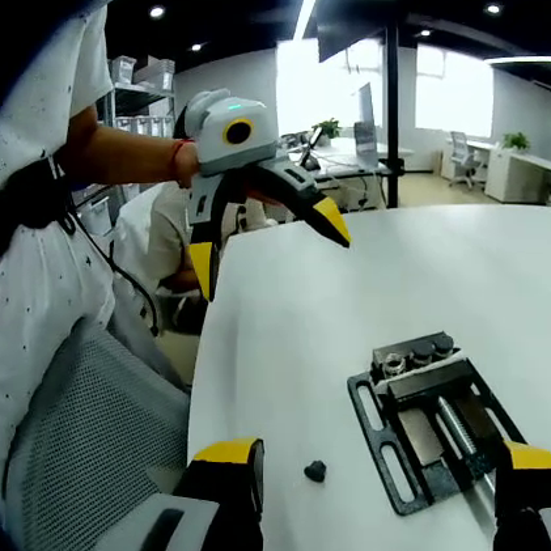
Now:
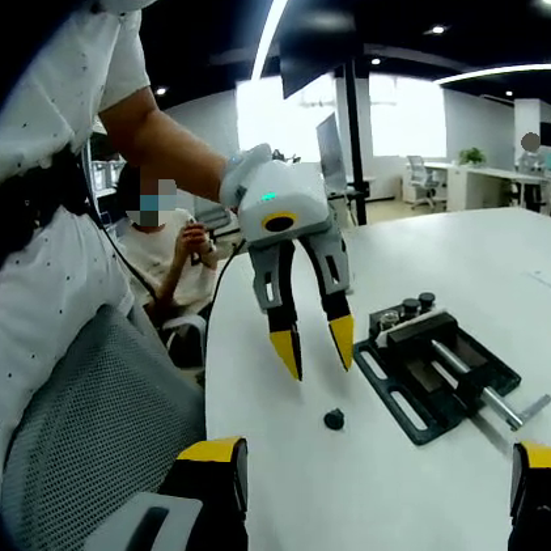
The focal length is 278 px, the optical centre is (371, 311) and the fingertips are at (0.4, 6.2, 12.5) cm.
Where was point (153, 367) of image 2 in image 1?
[135, 381]
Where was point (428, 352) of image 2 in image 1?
[433, 408]
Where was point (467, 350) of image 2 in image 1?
[478, 411]
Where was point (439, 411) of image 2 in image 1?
[428, 487]
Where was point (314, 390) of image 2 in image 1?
[299, 434]
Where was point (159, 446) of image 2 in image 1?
[146, 465]
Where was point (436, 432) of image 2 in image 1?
[422, 505]
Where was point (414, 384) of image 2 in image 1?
[409, 448]
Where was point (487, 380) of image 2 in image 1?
[488, 469]
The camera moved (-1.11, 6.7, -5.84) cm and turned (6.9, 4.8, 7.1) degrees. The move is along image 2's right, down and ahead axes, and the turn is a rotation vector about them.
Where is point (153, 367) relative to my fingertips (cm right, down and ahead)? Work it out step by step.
In image 1: (135, 381)
Lens distortion: too large to triangulate
Depth ≈ 23.5 cm
Right of the camera ≈ -24.1 cm
Down from the camera ≈ 6.2 cm
From the fingertips = (right, down, depth) - fingertips = (-24.1, 6.2, 23.5) - (0.4, 6.2, 12.5) = (-24.5, 0.0, 11.0) cm
Between the fingers? no
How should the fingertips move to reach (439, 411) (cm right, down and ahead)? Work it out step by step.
In image 1: (428, 487)
Lens distortion: too large to triangulate
Depth ≈ 22.9 cm
Right of the camera ≈ 6.0 cm
Down from the camera ≈ 8.8 cm
From the fingertips = (right, down, depth) - fingertips = (6.0, 8.8, 22.9) - (0.4, 6.2, 12.5) = (5.6, 2.6, 10.4) cm
Between the fingers? no
